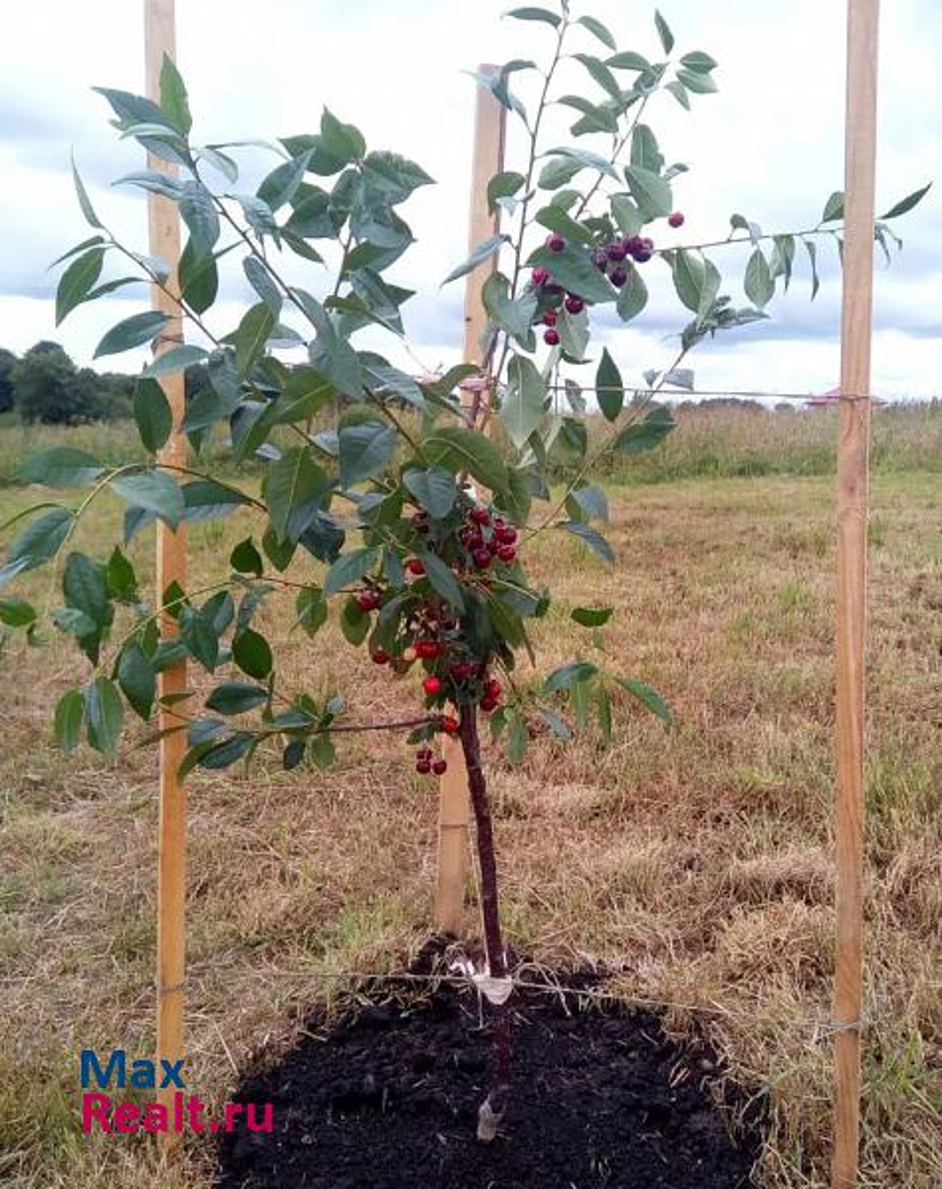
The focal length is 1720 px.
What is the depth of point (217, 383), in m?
1.461
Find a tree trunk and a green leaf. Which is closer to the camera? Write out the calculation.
Tree trunk: at (488, 924), depth ≈ 179.4 cm
Green leaf: at (522, 399), depth ≈ 148.1 cm
Comparison: 148.1 < 179.4
Closer: green leaf
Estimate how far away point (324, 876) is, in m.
2.428
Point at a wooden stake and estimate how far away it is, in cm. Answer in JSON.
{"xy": [476, 327], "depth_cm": 198.5}
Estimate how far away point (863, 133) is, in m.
1.568
